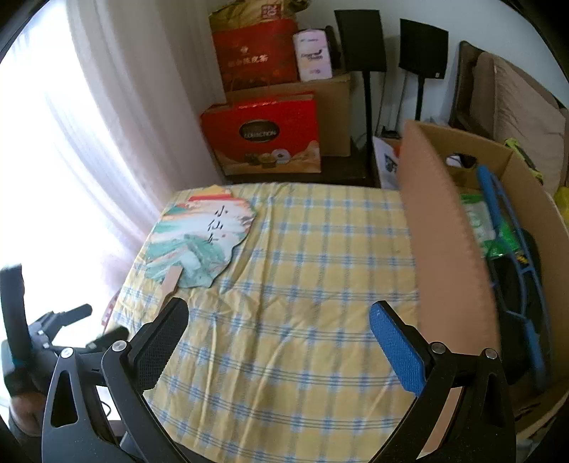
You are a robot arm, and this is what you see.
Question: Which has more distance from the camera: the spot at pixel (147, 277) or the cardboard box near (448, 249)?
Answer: spot at pixel (147, 277)

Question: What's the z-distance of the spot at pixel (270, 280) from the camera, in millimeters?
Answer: 256

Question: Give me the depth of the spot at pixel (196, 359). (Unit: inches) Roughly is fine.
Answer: 8

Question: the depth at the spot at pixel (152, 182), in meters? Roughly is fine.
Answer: 0.37

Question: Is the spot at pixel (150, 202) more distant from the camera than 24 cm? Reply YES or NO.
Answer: YES

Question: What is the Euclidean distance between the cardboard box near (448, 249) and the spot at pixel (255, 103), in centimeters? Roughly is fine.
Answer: 54

